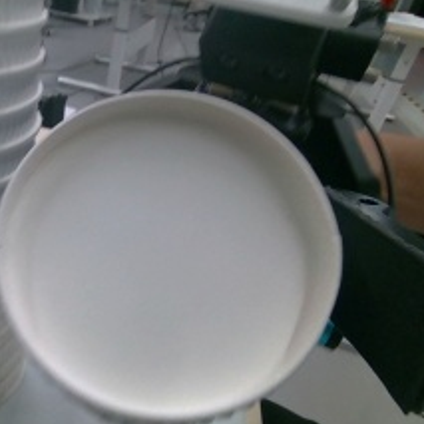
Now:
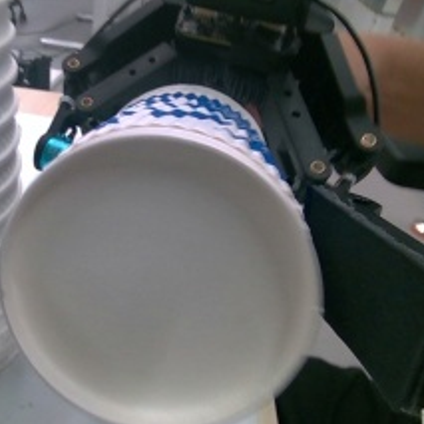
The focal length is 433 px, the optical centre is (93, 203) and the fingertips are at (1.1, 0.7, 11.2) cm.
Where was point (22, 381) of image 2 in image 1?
[16, 418]
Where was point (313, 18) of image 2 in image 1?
[326, 105]
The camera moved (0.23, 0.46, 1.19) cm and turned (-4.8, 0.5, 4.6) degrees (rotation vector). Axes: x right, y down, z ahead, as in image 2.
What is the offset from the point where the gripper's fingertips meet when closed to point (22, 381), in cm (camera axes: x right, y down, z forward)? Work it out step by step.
Match in image 1: (16, 418)
Lens distortion: small
Without the rotation = (16, 418) rotated by (4.8, -0.5, -4.6) degrees = (30, 380)
Disparity in x = 30 - 22 = 8 px, too small to triangulate
Estimated depth: about 24.0 cm
Right of the camera = (x - centre x) * depth / focal length = (22 - 93) * 24.0 / 433 = -3.9 cm
Down from the camera = (y - centre y) * depth / focal length = (381 - 203) * 24.0 / 433 = 9.9 cm
Offset = (right, down, depth) - fingertips = (-3.9, 9.9, 24.0) - (1.1, 0.7, 11.2) = (-5.0, 9.2, 12.8) cm
Would closing now pinch that exact spot? no
